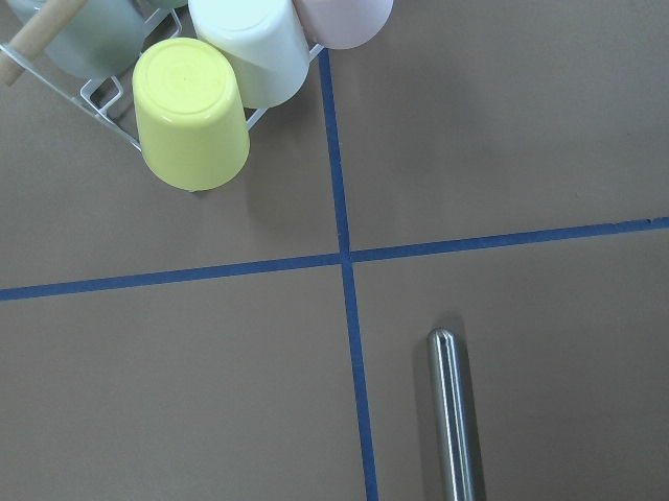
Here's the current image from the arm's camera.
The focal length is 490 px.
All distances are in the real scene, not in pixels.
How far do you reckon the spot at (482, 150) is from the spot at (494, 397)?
Somewhere around 21.2 centimeters.
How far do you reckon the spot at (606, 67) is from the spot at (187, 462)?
Somewhere around 50.1 centimeters.
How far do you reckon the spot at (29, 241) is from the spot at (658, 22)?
Somewhere around 59.0 centimeters.
